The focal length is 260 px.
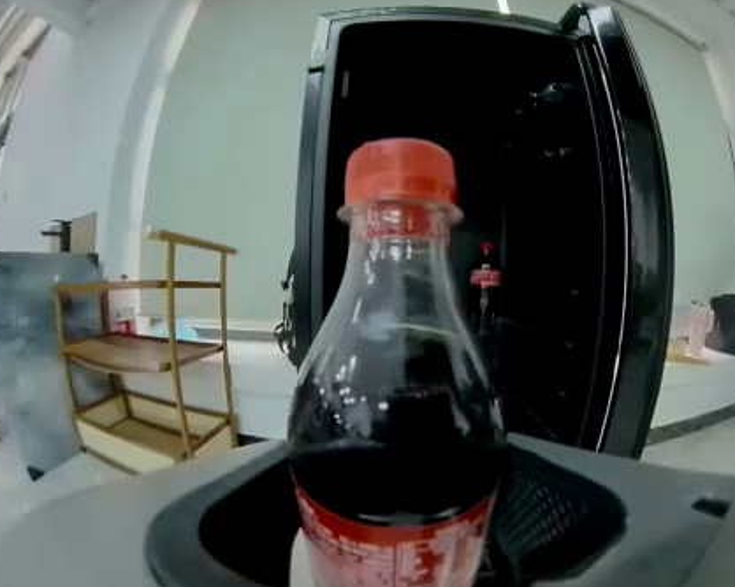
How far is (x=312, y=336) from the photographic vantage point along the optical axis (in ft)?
0.968

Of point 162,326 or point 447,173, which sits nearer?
point 447,173

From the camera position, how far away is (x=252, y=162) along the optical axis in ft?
3.446

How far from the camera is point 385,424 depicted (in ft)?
0.248

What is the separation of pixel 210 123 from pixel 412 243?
57.53 inches

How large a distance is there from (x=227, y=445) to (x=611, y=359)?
1121 millimetres

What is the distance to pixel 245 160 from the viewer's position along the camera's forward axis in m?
1.054

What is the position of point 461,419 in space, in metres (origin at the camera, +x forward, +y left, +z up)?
(0.078, -0.031, -0.042)

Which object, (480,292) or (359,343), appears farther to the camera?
(480,292)

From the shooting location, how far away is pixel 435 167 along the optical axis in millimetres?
94

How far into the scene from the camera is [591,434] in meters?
0.218

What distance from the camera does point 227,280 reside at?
1.087m

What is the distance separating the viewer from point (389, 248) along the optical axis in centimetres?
9.8

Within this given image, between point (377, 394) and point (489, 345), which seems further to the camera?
point (489, 345)

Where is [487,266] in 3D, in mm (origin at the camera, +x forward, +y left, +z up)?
(501, -242, 58)

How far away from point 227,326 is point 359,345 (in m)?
1.204

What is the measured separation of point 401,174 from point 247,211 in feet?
3.737
